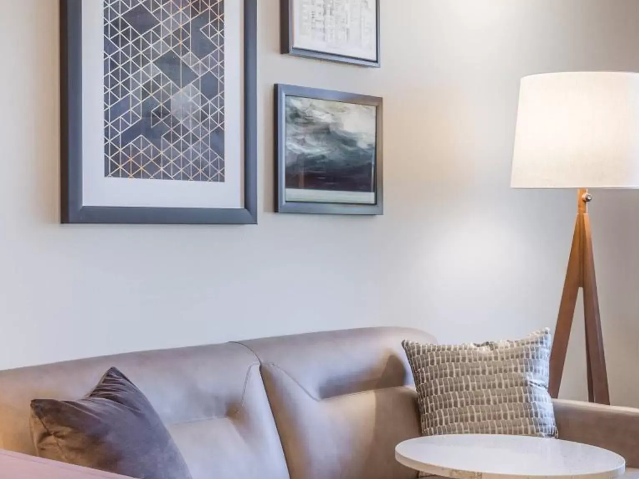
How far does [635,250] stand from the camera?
4.81 m

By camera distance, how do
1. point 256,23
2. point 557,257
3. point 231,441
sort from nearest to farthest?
1. point 231,441
2. point 256,23
3. point 557,257

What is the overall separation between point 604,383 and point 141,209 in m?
1.71

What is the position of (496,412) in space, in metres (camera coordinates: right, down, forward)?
(0.49, 0.48, 3.03)

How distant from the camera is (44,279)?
271cm

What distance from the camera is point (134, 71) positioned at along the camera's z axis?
2875 millimetres

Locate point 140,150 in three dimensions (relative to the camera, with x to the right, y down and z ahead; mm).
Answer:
(-459, -227, 2888)

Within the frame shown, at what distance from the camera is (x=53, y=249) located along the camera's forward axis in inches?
108

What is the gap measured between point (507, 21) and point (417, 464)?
223cm

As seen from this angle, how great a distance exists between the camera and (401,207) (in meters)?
3.70

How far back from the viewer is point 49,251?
2.72m

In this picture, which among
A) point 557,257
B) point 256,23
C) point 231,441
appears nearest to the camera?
point 231,441

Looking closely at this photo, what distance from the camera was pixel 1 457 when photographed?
177 centimetres

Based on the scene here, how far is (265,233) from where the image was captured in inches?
128

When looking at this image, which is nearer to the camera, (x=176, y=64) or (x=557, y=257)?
(x=176, y=64)

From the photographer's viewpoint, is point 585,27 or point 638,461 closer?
point 638,461

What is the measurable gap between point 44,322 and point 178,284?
16.4 inches

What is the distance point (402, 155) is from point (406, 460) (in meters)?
1.48

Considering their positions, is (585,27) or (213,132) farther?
(585,27)

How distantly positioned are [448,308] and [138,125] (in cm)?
146

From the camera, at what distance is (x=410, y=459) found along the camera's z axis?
242cm

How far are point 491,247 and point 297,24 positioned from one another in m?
1.23

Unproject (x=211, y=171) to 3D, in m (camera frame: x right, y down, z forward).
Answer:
(-0.30, -0.19, 3.07)
